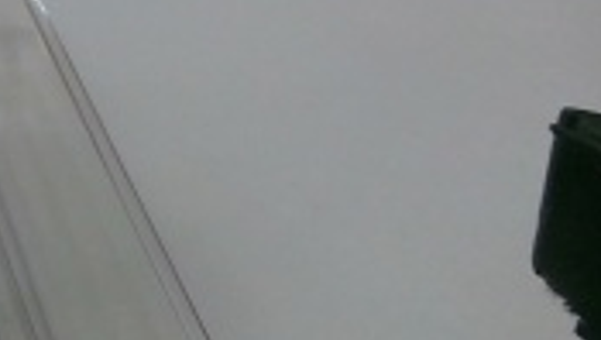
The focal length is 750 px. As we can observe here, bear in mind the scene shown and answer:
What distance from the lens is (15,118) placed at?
9.74 inches

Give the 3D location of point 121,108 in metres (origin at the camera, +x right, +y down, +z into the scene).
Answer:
(-0.067, -0.023, 0.271)

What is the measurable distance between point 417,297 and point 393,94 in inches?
4.08

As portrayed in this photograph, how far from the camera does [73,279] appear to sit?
21.8 centimetres

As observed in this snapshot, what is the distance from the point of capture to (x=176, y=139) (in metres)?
0.273

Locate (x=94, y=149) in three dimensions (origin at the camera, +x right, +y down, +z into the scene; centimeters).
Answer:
(-4.5, -0.4, 16.0)

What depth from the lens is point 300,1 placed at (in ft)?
1.181

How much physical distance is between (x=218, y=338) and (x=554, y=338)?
121 mm

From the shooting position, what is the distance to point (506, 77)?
1.251 ft

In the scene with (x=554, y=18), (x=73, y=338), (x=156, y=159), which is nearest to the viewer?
(x=73, y=338)

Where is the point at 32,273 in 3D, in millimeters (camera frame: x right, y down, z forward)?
(-79, 31, 215)

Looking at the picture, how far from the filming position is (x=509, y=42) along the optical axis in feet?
1.330

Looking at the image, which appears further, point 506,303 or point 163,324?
point 506,303

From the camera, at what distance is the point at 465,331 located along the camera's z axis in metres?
0.268

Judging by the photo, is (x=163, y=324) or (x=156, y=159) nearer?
(x=163, y=324)

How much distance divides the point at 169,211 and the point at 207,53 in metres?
0.087

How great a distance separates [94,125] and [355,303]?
12.4 cm

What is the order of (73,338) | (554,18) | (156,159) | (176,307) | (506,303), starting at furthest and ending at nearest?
(554,18) > (506,303) > (156,159) > (73,338) > (176,307)

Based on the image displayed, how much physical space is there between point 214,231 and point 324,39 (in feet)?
0.431

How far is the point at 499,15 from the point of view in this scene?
420 mm

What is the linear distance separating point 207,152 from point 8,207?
0.078 m

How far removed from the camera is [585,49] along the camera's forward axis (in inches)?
16.84
